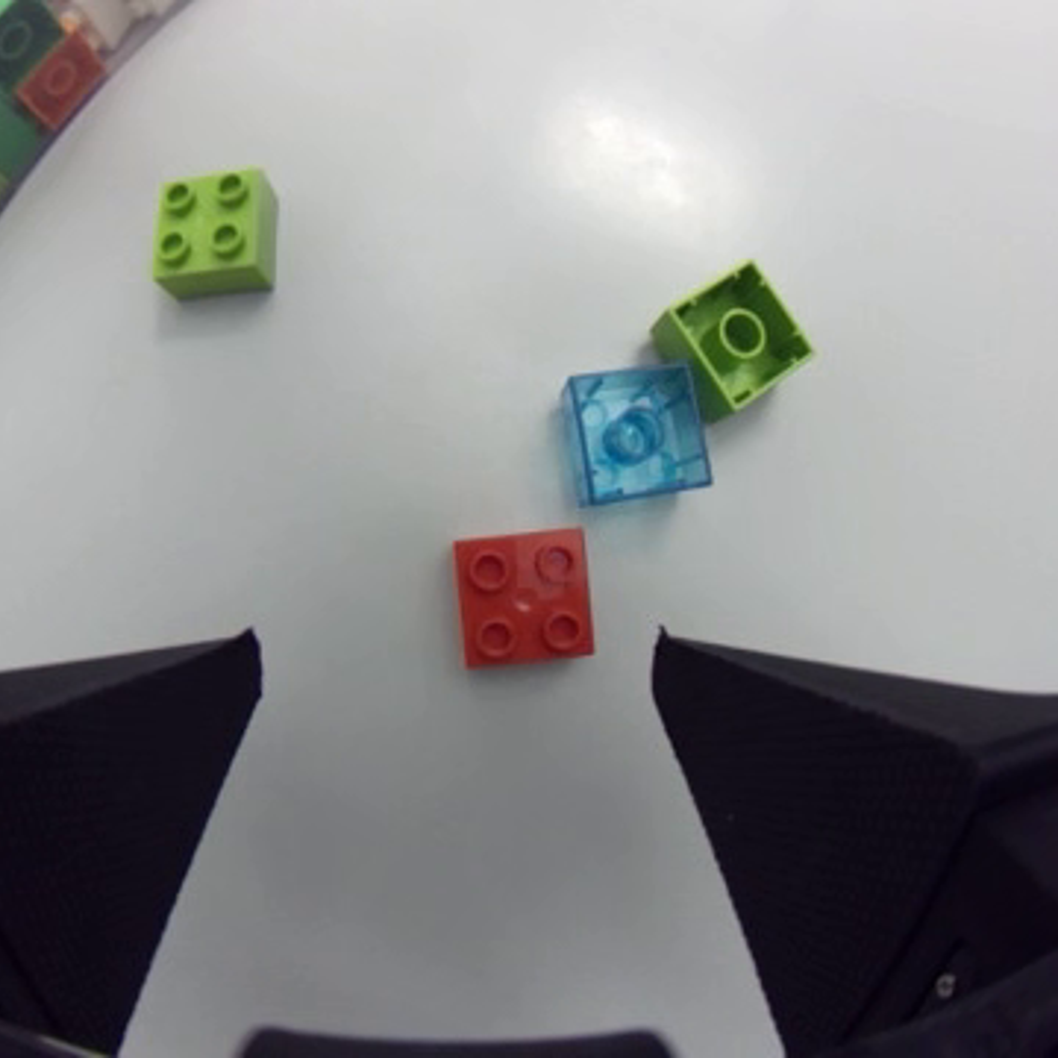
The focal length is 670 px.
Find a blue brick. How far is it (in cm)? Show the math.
Position in the image: (636, 439)
Edge pixels: (624, 367), (644, 498)
Span in the image = √((644 - 624)² + (498 - 367)²) = 133 px
Actual span ≈ 3.2 cm
Distance = focal length · actual span / span in the image = 670 · 3.2 / 133 = 16.1 cm
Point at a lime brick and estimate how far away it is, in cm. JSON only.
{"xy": [221, 230], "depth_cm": 16.5}
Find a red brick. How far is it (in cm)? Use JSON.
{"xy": [527, 598], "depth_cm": 15.7}
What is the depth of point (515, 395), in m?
0.180
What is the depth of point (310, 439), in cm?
18.0
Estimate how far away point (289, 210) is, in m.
0.187
